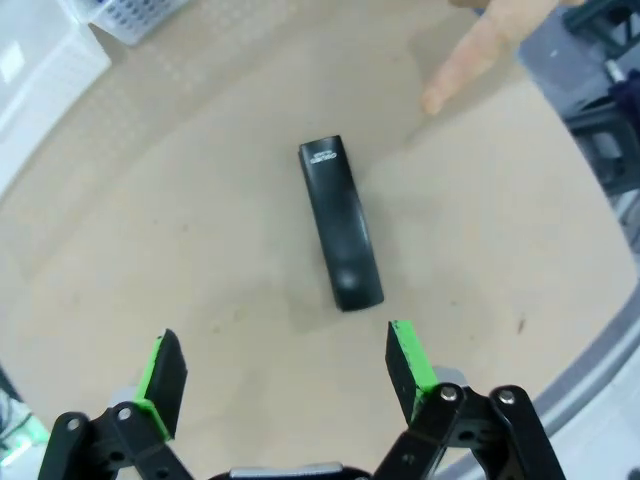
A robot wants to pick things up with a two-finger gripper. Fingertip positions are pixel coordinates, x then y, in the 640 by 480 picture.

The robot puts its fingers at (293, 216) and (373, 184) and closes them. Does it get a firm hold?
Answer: Yes

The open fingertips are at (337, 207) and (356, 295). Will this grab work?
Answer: No

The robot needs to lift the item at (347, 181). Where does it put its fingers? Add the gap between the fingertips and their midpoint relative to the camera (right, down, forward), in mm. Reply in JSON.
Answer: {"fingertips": [[301, 230], [377, 212]], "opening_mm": 51, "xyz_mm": [13, -17, 239]}

